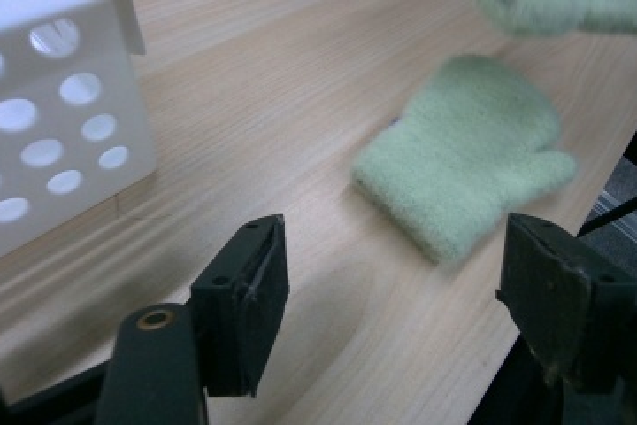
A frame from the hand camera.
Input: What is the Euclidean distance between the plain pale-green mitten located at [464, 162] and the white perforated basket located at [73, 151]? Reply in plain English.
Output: About 135 mm.
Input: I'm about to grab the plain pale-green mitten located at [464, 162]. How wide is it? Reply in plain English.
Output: 66 mm wide.
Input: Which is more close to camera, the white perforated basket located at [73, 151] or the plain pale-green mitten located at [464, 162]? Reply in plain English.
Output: The white perforated basket is nearer.
